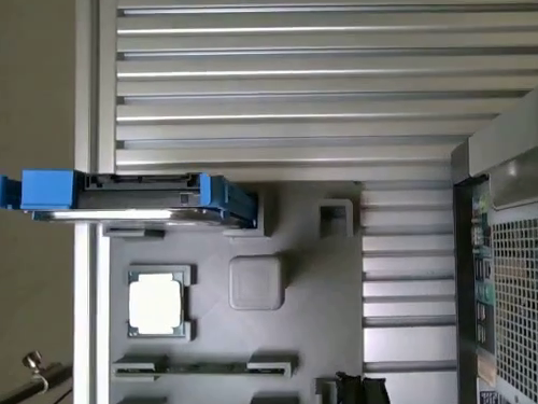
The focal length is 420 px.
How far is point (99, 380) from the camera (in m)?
0.37
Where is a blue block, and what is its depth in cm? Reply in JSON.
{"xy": [48, 190], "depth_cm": 21.2}
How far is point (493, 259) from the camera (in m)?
0.31
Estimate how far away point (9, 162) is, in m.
1.25
